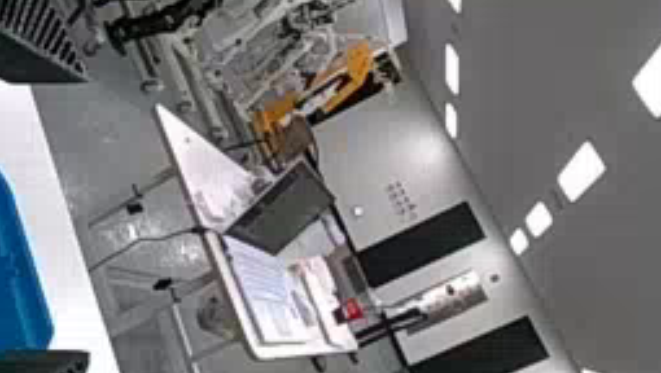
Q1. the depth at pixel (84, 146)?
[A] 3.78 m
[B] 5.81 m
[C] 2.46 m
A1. C

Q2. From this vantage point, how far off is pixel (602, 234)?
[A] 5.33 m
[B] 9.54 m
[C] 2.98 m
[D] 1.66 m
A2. A

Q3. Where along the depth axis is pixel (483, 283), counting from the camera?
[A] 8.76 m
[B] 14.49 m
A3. A

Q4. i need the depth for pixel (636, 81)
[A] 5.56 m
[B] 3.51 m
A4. B

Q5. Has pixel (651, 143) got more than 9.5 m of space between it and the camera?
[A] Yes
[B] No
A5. B

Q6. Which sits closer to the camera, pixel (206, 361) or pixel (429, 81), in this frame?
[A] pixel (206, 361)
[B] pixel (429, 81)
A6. A

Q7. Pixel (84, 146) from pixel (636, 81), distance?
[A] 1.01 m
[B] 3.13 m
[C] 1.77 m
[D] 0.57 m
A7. B

